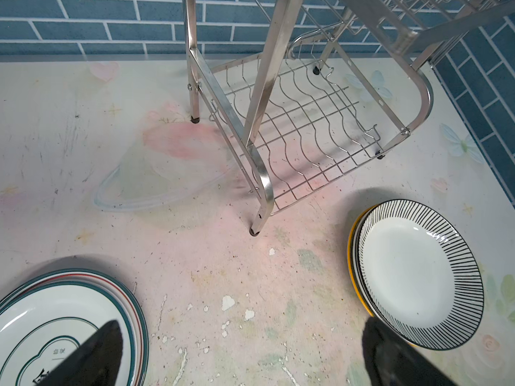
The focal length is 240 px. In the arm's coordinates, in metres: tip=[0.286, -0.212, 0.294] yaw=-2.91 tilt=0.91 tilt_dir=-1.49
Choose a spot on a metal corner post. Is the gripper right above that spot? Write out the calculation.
Metal corner post: at (190, 7)
Spot straight below the gripper: (205, 308)
Offset right in the image ~ -0.045 m
Offset up in the image ~ 0.297 m
Image right, in the arm's axes = (cos(yaw), sin(yaw)) = (cos(-2.91), sin(-2.91)) = (-0.973, -0.230)
Image up, in the arm's axes = (-sin(yaw), cos(yaw)) = (0.230, -0.973)
Move = offset right * image right + offset up * image up = -0.045 * (-0.973, -0.230) + 0.297 * (0.230, -0.973) = (0.112, -0.279) m
New position = tip + move = (0.286, -0.212) + (0.112, -0.279) = (0.398, -0.491) m
Length of the move = sqrt(0.112**2 + (-0.279)**2) = 0.301 m
Lined up (within 0.02 m)? 0.301 >= 0.02, so no
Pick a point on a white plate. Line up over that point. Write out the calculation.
White plate: at (42, 326)
Spot straight below the gripper: (205, 308)
Offset right in the image ~ -0.197 m
Offset up in the image ~ -0.018 m
Image right, in the arm's axes = (cos(yaw), sin(yaw)) = (cos(-2.91), sin(-2.91)) = (-0.973, -0.230)
Image up, in the arm's axes = (-sin(yaw), cos(yaw)) = (0.230, -0.973)
Move = offset right * image right + offset up * image up = -0.197 * (-0.973, -0.230) + (-0.018) * (0.230, -0.973) = (0.188, 0.063) m
New position = tip + move = (0.286, -0.212) + (0.188, 0.063) = (0.474, -0.149) m
Length of the move = sqrt(0.188**2 + 0.063**2) = 0.198 m
Lined up already (within 0.02 m)? 0.198 >= 0.02, so no
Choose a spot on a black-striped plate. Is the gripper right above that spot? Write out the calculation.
Black-striped plate: at (414, 263)
Spot straight below the gripper: (205, 308)
Offset right in the image ~ 0.333 m
Offset up in the image ~ 0.059 m
Image right, in the arm's axes = (cos(yaw), sin(yaw)) = (cos(-2.91), sin(-2.91)) = (-0.973, -0.230)
Image up, in the arm's axes = (-sin(yaw), cos(yaw)) = (0.230, -0.973)
Move = offset right * image right + offset up * image up = 0.333 * (-0.973, -0.230) + 0.059 * (0.230, -0.973) = (-0.310, -0.134) m
New position = tip + move = (0.286, -0.212) + (-0.310, -0.134) = (-0.024, -0.346) m
Length of the move = sqrt((-0.310)**2 + (-0.134)**2) = 0.338 m
Lined up (within 0.02 m)? 0.338 >= 0.02, so no
